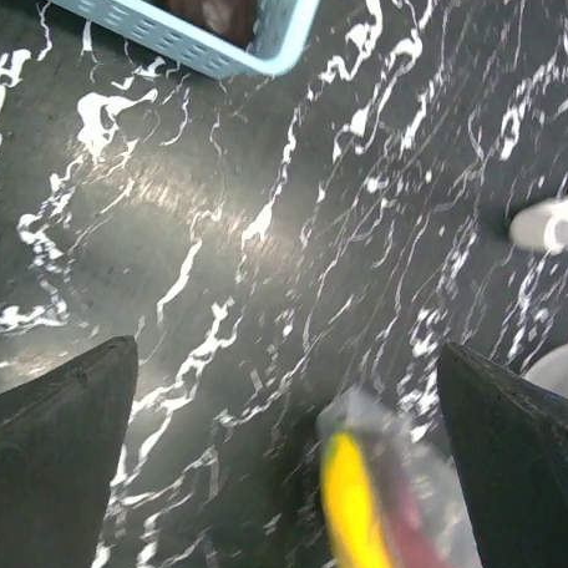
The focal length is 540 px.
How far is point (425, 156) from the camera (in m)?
0.44
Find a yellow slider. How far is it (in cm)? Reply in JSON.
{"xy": [348, 496], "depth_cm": 39.9}
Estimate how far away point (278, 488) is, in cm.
43.5
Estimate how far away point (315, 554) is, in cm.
46.5
